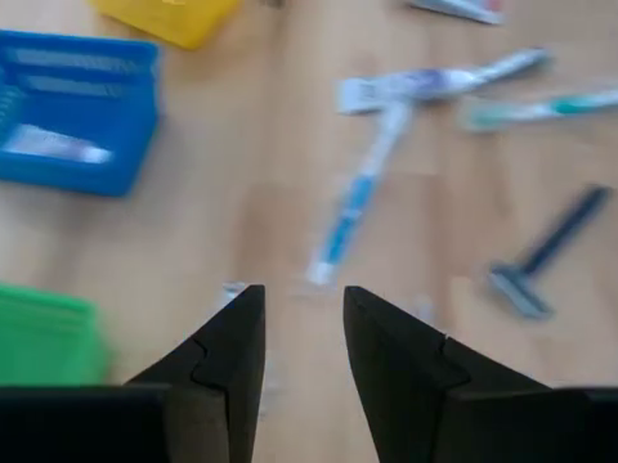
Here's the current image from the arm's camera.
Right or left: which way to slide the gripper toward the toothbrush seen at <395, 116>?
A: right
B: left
A

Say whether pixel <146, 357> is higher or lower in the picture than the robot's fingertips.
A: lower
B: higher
A

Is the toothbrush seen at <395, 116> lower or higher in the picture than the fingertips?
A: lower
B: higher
B

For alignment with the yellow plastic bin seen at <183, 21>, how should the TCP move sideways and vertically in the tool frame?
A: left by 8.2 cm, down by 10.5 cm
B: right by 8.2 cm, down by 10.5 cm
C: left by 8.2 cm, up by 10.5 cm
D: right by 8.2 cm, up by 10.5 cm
C

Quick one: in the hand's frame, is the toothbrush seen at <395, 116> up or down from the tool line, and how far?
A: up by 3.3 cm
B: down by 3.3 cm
A

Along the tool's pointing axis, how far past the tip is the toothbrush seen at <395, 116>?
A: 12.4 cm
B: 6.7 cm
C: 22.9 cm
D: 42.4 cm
C

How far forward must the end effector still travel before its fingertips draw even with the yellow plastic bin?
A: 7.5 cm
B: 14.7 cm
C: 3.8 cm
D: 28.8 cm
D

